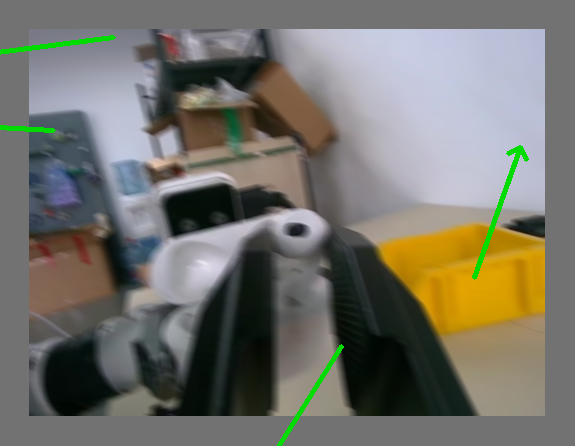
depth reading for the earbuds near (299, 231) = 93 mm
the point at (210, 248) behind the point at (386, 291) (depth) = 98 mm
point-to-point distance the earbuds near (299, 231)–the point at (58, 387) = 228 mm
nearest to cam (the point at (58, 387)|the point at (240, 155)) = the point at (58, 387)
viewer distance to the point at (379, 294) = 64 mm
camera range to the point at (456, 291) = 329 mm
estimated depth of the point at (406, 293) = 66 mm
